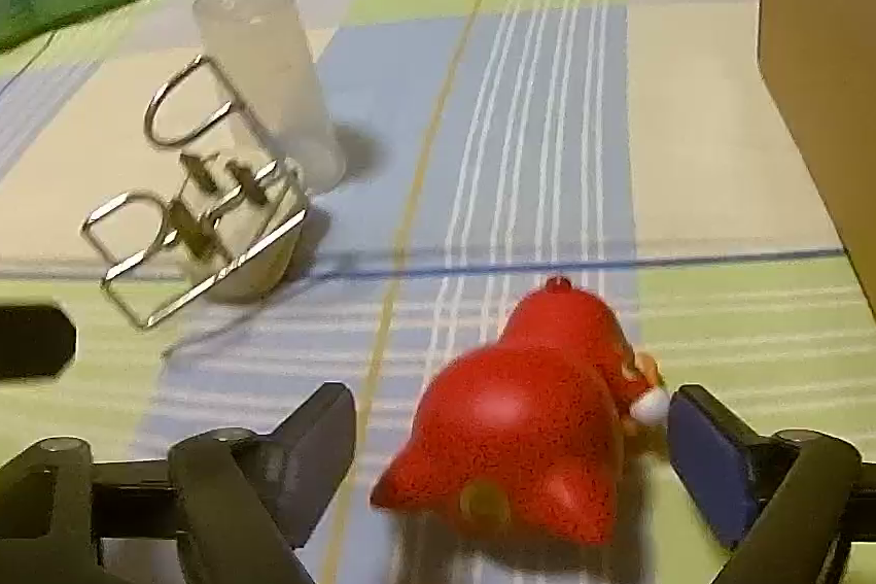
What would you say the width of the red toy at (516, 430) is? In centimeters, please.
3.5 cm
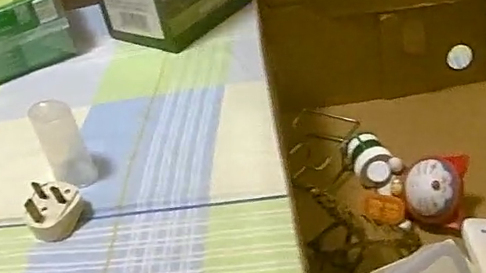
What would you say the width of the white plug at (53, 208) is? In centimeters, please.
4.9 cm
